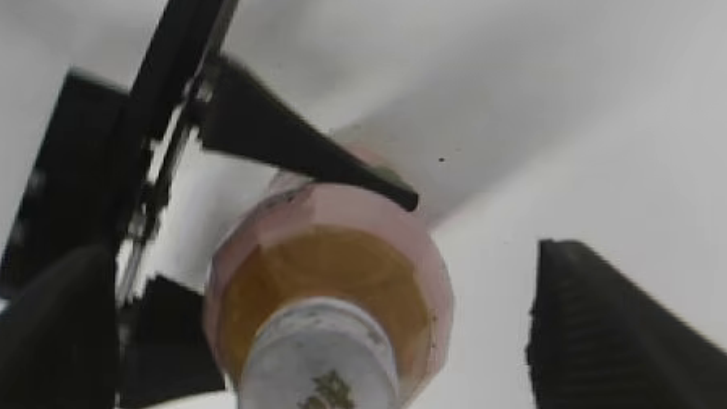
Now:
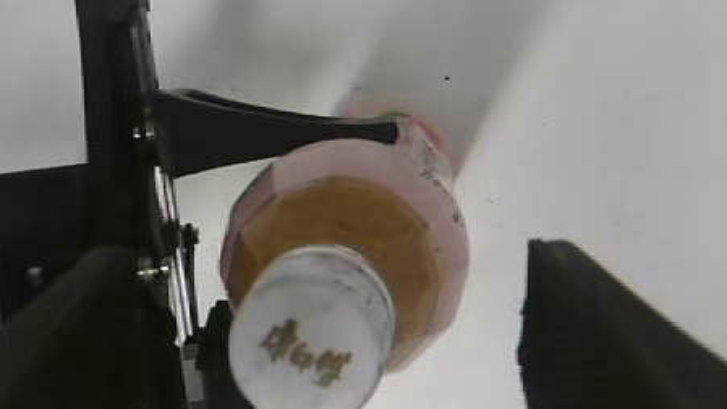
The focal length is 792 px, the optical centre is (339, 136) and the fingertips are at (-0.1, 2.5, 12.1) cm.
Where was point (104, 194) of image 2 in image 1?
[130, 134]
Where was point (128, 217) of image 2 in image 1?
[139, 164]
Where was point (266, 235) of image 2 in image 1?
[290, 264]
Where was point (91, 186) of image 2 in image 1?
[123, 121]
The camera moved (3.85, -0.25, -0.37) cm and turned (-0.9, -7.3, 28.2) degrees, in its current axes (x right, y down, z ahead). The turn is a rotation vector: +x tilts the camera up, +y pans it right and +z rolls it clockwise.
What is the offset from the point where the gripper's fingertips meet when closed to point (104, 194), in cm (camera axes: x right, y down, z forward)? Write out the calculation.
Same point in image 1: (130, 134)
Lens distortion: small
Corrected for the turn = (130, 134) rotated by (0.9, 7.3, -28.2) degrees = (251, 195)
Disparity in x = 251 - 104 = 147 px
Pixels from centre = 251 - 339 = -88 px
Depth = (focal length · move right - pixels from centre · move ahead) / disparity = (792 · 3.85 - (-88) · (-0.37)) / 147 = (3049.2 - 32.56) / 147 = 3016.64 / 147 = 20.5 cm
Right of the camera = (x - centre x) · depth / focal length = (104 - 339) · 20.5 / 792 = -6.1 cm
Down from the camera = (y - centre y) · depth / focal length = (194 - 136) · 20.5 / 792 = 1.5 cm
From the fingertips = (right, down, depth) - fingertips = (-6.1, 1.5, 20.5) - (-0.1, 2.5, 12.1) = (-6.0, -1.0, 8.4) cm
If I closed now, would that point be between the fingertips? no
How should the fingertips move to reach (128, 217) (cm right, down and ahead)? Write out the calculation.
Same point in image 1: (139, 164)
Lens distortion: small
Corrected for the turn = (139, 164) rotated by (0.9, 7.3, -28.2) degrees = (273, 217)
Disparity in x = 273 - 128 = 145 px
Pixels from centre = 273 - 339 = -66 px
Depth = (focal length · move right - pixels from centre · move ahead) / disparity = (792 · 3.85 - (-66) · (-0.37)) / 145 = (3049.2 - 24.42) / 145 = 3024.78 / 145 = 20.9 cm
Right of the camera = (x - centre x) · depth / focal length = (128 - 339) · 20.9 / 792 = -5.6 cm
Down from the camera = (y - centre y) · depth / focal length = (217 - 136) · 20.9 / 792 = 2.1 cm
From the fingertips = (right, down, depth) - fingertips = (-5.6, 2.1, 20.9) - (-0.1, 2.5, 12.1) = (-5.5, -0.4, 8.8) cm
If I closed now, would that point be between the fingertips? no
